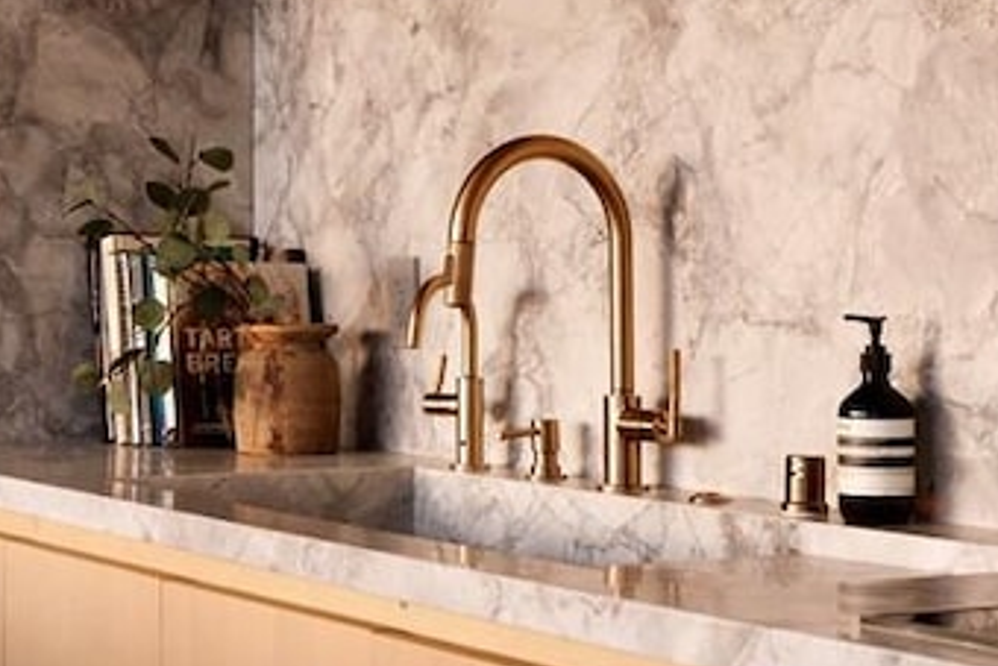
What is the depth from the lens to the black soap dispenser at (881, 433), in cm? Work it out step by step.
Edge pixels: (876, 316), (876, 526)
Actual size parallel to the image plane ≈ 19.0 cm
Size in pixels = 526 − 316 = 210 px
Focal length ≈ 2670 px
Distance = focal length × actual size / size in pixels = 2670 × 19.0 / 210 = 241.6 cm
